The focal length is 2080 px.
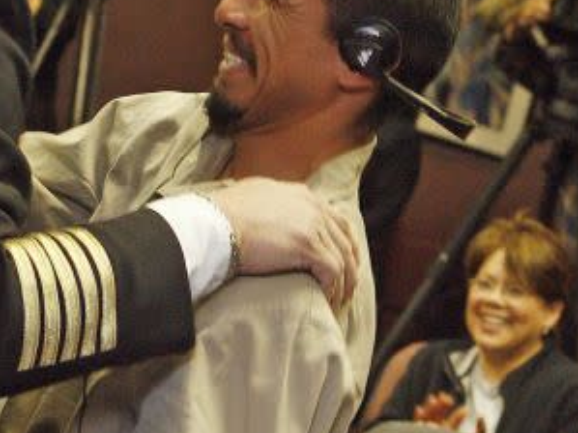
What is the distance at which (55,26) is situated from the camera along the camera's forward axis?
6.05m

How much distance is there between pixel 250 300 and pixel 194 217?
9 cm

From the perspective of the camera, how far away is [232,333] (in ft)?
5.13

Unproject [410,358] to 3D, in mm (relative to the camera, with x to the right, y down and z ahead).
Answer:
(271, 317, 4666)

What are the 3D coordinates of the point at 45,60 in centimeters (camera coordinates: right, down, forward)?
(-74, -47, 627)

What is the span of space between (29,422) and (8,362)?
0.31 metres

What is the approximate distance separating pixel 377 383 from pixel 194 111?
3.15 m

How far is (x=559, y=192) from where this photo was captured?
519 centimetres

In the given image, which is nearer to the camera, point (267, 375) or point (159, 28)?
point (267, 375)

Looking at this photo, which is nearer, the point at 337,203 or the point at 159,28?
the point at 337,203

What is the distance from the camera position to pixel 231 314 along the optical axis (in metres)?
1.56

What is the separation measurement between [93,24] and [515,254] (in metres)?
2.26

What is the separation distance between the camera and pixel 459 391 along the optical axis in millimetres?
4376

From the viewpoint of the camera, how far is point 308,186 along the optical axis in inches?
66.6

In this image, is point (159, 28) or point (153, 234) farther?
point (159, 28)

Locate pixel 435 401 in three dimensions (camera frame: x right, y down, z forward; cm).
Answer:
(30, 38, 429)

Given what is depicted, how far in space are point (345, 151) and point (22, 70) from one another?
32 centimetres

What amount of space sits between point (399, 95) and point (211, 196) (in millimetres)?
214

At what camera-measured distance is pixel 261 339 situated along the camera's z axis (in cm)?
157

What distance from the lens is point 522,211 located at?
497 cm

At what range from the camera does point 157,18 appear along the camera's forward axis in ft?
27.4
